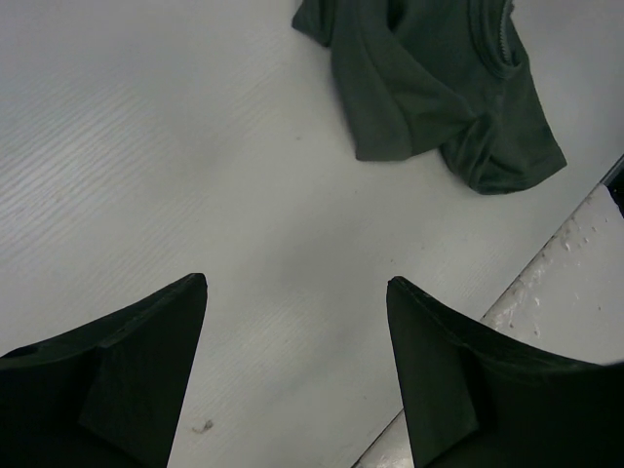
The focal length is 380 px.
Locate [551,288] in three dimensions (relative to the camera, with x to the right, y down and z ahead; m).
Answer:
(0.268, 0.053, 0.416)

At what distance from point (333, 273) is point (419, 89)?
164 millimetres

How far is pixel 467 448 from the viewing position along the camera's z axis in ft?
0.24

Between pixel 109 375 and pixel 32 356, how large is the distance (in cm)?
1.5

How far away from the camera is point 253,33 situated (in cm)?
29.6

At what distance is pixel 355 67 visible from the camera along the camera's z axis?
0.976 feet

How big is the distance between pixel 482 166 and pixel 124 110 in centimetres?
29.2

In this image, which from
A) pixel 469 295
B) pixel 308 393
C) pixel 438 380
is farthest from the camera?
pixel 469 295

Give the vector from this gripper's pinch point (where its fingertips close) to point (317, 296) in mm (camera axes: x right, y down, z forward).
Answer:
(14, 33, 184)

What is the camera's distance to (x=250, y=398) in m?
0.32

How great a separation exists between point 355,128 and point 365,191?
5.5 cm

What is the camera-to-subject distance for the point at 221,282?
1.005 feet

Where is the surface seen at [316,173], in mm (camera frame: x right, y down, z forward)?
(7, -57, 323)

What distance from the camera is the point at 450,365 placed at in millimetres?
82

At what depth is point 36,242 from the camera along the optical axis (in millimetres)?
264

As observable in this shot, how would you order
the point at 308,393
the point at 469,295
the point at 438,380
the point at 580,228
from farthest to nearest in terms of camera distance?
the point at 580,228 > the point at 469,295 > the point at 308,393 > the point at 438,380

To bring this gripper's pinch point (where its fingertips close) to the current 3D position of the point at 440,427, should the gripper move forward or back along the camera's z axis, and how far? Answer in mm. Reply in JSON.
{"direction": "back", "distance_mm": 61}

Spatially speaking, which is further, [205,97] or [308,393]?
[308,393]

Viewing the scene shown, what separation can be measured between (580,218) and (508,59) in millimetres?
207

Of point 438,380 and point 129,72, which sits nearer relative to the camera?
point 438,380

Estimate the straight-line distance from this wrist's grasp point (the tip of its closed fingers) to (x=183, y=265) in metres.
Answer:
0.17

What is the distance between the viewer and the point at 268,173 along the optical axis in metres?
0.31

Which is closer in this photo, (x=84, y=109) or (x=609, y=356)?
(x=84, y=109)

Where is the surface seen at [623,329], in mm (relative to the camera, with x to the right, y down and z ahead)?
(384, 109, 458)

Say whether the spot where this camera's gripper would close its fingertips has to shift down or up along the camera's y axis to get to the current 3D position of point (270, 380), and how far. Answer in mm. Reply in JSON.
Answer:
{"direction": "down", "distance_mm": 104}

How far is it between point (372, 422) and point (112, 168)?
12.51 inches

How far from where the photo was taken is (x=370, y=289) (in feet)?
1.15
